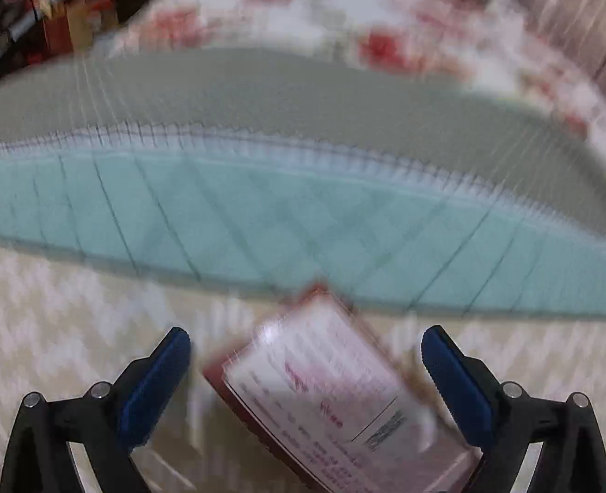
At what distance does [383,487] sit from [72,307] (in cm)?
17.3

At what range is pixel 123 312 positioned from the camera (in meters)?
0.119

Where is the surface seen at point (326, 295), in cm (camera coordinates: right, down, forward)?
(0.9, 1.9, 10.9)

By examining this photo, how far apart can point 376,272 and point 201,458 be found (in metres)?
0.125

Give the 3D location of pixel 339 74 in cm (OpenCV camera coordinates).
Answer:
(3.0, -14.7, 21.1)

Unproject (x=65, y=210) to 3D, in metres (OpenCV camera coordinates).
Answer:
(-0.154, -0.025, 0.136)

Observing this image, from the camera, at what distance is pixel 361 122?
0.185 metres

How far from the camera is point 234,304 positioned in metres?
0.128

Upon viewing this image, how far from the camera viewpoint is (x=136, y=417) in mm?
62

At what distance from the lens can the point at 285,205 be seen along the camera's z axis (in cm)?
15.1

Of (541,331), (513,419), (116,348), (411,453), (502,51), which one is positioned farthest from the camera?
(502,51)

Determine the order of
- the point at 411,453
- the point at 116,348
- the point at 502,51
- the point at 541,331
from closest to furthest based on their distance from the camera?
the point at 411,453 → the point at 116,348 → the point at 541,331 → the point at 502,51

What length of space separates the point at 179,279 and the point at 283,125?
11.6 cm

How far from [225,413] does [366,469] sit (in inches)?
2.55

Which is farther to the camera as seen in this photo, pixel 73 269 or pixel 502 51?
pixel 502 51

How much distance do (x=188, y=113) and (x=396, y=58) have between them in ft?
1.084

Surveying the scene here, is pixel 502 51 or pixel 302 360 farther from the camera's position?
pixel 502 51

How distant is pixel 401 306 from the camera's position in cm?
13.4

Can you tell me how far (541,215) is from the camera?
0.571 ft

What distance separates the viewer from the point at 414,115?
0.199 meters

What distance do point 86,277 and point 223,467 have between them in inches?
4.74

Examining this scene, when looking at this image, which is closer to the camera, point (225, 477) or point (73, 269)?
point (225, 477)

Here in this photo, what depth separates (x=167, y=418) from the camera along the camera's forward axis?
0.102 metres
